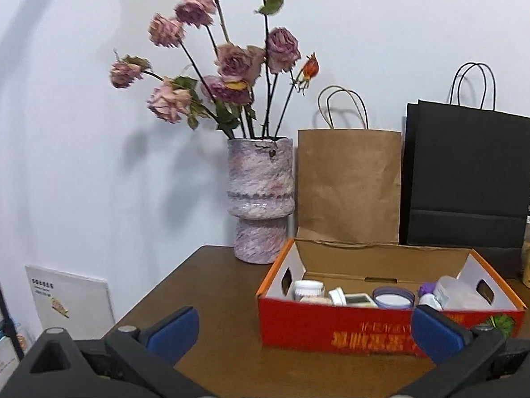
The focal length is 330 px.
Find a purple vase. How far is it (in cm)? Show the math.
Location: (261, 187)
Edges: (260, 139), (262, 263)
Size in pixels = sqrt((262 - 260)^2 + (263 - 139)^2) = 124 px
Actual size: about 23.6 cm
Distance = focal length * actual size / size in pixels = 330 * 23.6 / 124 = 62.8 cm
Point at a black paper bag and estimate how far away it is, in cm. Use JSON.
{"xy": [467, 158], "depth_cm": 55.2}
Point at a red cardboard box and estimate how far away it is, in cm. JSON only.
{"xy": [291, 323], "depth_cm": 37.2}
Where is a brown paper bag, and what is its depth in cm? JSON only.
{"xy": [348, 170], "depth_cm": 63.0}
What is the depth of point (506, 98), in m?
0.604
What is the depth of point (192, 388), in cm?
6.5
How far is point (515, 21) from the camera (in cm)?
54.6
